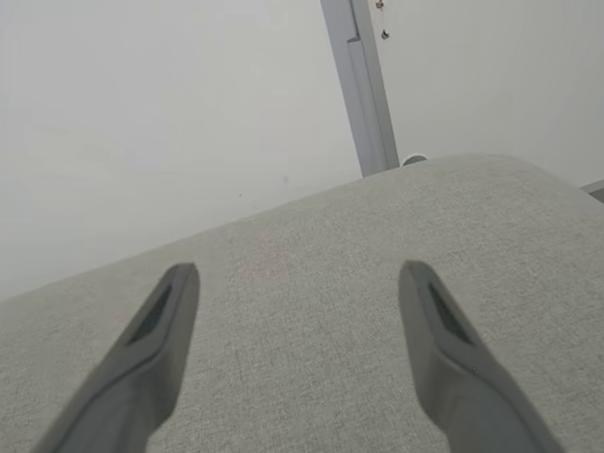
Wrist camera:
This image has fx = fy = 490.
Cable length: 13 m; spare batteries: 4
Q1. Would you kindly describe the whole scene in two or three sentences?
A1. A broad grey surface with a fine, fabric-like texture fills most of the lower part of the view, and its top edge slopes up toward the right before curving down. Behind it are pale white panels and a leaning grey post, with a small metallic item hanging near the top. Two blurry grey gripper fingers reach in from the bottom left and bottom right.

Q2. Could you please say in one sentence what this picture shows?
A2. A gripper's two grey fingers are held in front of a plain, grey, fabric-like surface, with white panels and a grey post behind it.

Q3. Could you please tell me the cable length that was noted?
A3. 13 m

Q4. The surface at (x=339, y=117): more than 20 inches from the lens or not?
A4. yep

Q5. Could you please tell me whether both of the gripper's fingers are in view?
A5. Yes, both are in view.

